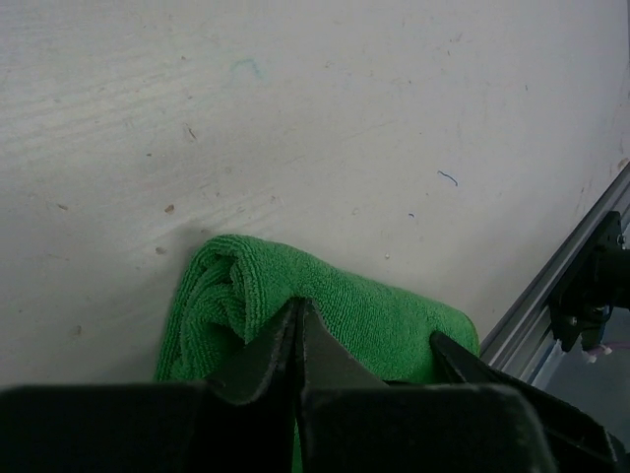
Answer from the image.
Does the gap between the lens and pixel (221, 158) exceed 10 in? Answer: No
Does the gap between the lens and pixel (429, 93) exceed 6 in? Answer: Yes
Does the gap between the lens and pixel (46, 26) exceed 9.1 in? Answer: No
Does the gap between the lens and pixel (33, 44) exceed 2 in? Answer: Yes
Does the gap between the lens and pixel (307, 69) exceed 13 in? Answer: No
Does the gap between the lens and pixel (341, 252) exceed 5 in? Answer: Yes
